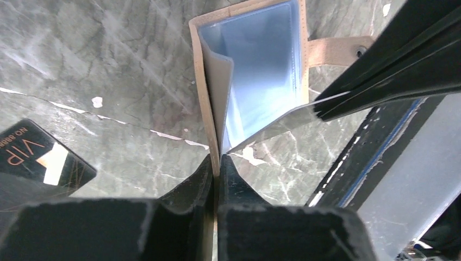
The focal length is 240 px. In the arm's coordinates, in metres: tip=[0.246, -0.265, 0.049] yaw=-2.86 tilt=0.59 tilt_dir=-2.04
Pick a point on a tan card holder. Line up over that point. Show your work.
Tan card holder: at (255, 54)
Where the gripper would land: (200, 132)
Gap right in the picture ≈ 0.042 m
Gap up in the picture ≈ 0.056 m
Picture right, in the arm's axes = (cos(yaw), sin(yaw)) = (cos(-2.86), sin(-2.86)) = (-0.961, -0.278)
Picture up, in the arm's axes = (-sin(yaw), cos(yaw)) = (0.278, -0.961)
Move = gap right · picture right + gap up · picture up = 0.042 · (-0.961, -0.278) + 0.056 · (0.278, -0.961) = (-0.025, -0.065) m
Goal = tip + move = (0.246, -0.265) + (-0.025, -0.065) = (0.221, -0.330) m
Length of the move = √((-0.025)² + (-0.065)²) = 0.070 m
Lined up before moving (within 0.02 m)? 0.070 ≥ 0.02, so no
